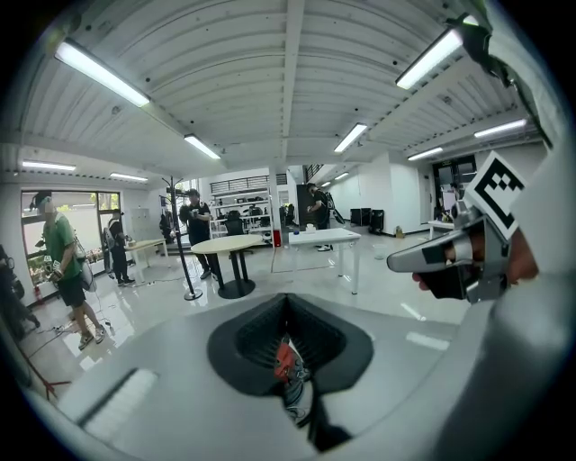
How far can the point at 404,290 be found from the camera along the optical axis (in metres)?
1.229

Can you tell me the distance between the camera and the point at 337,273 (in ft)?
6.329

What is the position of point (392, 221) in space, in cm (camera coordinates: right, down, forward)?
(309.2, -29.0, 341.4)

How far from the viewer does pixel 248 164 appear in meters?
3.678

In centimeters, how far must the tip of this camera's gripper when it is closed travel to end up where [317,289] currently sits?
165.6

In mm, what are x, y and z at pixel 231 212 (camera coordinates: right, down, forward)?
(-1518, -540, 3539)

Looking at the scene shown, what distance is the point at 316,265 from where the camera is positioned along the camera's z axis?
7.491ft

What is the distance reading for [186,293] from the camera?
1.549m

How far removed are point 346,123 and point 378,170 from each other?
2385 millimetres

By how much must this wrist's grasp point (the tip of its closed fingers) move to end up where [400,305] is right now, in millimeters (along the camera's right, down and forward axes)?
(1120, 688, 925)

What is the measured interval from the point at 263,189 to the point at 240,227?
1188mm

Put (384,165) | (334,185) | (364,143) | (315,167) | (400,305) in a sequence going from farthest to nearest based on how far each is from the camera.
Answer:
(334,185), (315,167), (384,165), (364,143), (400,305)

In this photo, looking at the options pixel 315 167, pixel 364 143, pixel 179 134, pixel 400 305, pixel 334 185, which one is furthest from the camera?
pixel 334 185

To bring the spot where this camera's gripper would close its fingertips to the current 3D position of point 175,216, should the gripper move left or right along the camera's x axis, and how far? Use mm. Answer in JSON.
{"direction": "left", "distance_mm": 1353}

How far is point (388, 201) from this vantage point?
3486 millimetres

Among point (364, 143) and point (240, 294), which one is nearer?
point (240, 294)

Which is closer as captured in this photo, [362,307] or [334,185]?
[362,307]

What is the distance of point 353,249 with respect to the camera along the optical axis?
111.17 inches

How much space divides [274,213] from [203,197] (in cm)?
493.1

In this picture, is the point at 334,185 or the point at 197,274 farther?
the point at 334,185

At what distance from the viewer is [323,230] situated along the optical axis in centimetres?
169.0

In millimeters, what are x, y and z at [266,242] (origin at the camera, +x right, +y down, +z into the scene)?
(-552, 292, 3612)

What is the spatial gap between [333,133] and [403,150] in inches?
102.75

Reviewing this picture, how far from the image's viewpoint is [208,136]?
81.82 inches

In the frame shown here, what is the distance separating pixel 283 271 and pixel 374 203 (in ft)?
12.766

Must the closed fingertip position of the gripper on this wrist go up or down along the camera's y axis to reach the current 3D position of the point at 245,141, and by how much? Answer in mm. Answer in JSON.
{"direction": "up", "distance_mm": 1874}

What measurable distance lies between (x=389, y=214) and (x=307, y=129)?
329.9cm
